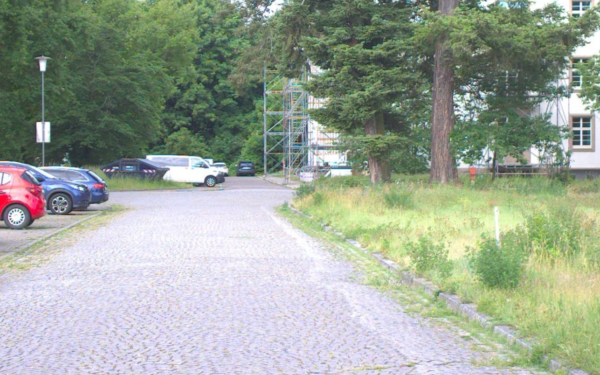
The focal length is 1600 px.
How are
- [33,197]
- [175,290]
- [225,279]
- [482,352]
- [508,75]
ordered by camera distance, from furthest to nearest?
[508,75]
[33,197]
[225,279]
[175,290]
[482,352]

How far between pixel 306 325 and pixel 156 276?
6753 mm

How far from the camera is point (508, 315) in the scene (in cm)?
1518

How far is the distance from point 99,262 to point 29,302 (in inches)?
277

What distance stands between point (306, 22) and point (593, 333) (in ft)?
159

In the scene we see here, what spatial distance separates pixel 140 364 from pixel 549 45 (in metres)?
45.9

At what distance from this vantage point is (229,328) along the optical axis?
14.7 meters

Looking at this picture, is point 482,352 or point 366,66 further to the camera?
point 366,66

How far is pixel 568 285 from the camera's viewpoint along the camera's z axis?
16.9 meters

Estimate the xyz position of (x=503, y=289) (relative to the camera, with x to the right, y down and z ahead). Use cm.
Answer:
(213, 106, 1674)

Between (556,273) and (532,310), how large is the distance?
2.73 m

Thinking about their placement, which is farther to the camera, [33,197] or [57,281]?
[33,197]

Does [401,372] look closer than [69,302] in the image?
Yes

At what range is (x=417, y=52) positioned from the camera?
59.7m

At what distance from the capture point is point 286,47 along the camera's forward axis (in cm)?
6354

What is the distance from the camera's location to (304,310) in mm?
16556

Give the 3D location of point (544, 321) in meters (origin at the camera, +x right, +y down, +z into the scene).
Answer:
(2.16, 1.17, 14.08)

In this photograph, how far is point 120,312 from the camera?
1621 cm

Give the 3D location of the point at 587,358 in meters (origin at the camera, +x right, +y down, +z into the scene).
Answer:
(2.09, 1.24, 11.65)

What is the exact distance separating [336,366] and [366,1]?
4787 centimetres

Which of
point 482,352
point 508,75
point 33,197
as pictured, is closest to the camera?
point 482,352

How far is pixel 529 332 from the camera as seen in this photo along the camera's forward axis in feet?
45.9

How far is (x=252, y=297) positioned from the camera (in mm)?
18024
